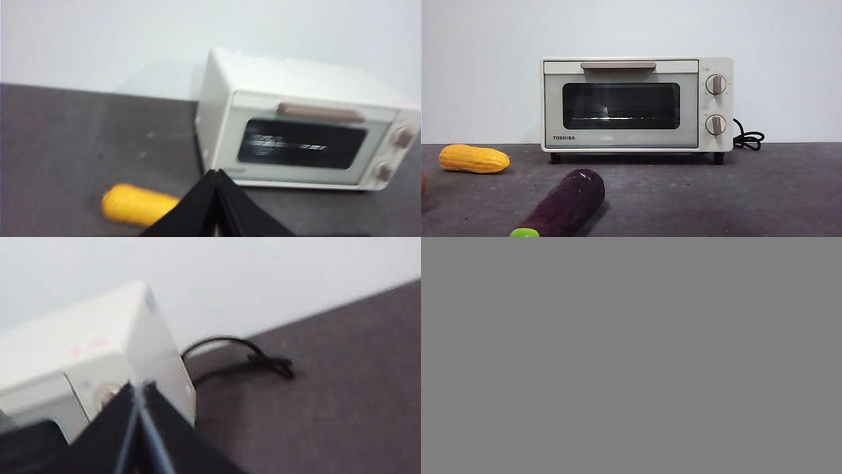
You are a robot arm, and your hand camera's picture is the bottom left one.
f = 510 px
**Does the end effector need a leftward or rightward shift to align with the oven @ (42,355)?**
left

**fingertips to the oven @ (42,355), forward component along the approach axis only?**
about 370 mm

